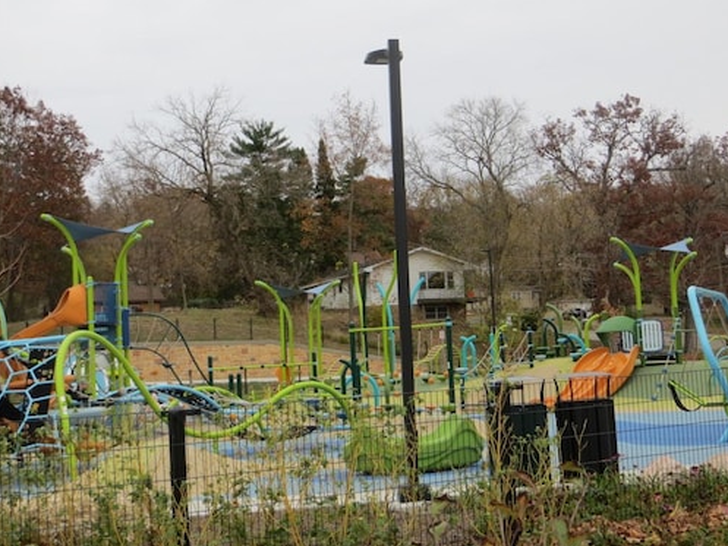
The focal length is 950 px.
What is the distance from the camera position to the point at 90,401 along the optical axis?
11.0 metres

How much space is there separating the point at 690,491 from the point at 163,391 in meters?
7.76

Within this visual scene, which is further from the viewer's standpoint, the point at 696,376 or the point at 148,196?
the point at 148,196

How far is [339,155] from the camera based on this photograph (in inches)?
1707

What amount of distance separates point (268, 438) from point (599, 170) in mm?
39739

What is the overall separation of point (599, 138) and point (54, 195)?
23.8 m

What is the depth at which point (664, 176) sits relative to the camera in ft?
145

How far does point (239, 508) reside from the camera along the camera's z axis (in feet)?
18.4

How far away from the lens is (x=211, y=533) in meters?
5.05

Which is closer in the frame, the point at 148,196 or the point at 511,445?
the point at 511,445

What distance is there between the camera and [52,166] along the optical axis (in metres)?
36.7

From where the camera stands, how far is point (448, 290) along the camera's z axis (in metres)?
50.9

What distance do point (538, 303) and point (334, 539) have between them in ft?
124

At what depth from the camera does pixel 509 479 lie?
547cm

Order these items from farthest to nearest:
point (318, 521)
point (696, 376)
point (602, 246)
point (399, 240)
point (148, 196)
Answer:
point (148, 196) > point (602, 246) > point (696, 376) > point (399, 240) > point (318, 521)

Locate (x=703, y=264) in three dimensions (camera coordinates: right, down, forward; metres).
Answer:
(14.36, -0.37, 40.03)

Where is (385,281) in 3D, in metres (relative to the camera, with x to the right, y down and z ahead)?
(1.20, 0.48, 51.86)

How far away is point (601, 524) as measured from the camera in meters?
6.03

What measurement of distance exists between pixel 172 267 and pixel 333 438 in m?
44.4

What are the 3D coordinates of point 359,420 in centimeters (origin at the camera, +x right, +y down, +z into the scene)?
(-3, 90, 582)

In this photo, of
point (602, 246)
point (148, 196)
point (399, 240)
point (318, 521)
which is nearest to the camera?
point (318, 521)

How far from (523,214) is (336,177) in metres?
10.2

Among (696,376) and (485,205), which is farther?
(485,205)
